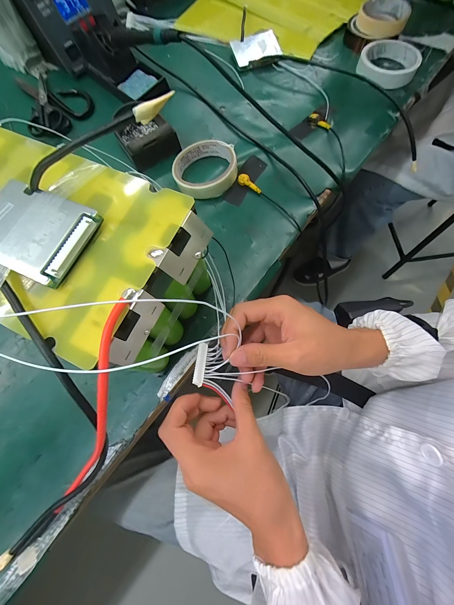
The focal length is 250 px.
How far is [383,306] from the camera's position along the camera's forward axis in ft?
0.968

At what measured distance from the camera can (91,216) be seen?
171 millimetres

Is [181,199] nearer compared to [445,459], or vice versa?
[181,199]

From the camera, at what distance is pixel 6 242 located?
0.168 metres

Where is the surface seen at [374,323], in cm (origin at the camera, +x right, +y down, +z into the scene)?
(15.0, 2.1, 25.2)

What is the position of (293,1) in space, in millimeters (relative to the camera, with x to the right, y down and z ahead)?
(132, -596, 491)

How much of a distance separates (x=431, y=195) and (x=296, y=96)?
0.487 metres

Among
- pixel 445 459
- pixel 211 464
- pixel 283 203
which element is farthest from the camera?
pixel 283 203

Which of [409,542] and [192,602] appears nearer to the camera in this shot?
[409,542]

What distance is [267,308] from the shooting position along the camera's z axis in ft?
0.741

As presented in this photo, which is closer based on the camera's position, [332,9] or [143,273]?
[143,273]

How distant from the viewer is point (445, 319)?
252 mm

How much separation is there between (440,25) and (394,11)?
0.360ft

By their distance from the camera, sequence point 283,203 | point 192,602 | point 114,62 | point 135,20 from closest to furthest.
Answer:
point 283,203, point 114,62, point 135,20, point 192,602

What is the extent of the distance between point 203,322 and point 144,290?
144mm

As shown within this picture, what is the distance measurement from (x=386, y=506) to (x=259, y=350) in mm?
214

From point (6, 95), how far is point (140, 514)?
28.72 inches

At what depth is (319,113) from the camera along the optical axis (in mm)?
379

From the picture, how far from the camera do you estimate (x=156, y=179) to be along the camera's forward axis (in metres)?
0.374

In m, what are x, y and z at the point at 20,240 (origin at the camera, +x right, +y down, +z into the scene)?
(-0.140, -0.042, 0.168)

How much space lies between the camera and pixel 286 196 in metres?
0.352

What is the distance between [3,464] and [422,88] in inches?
30.54

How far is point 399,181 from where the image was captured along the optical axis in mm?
626
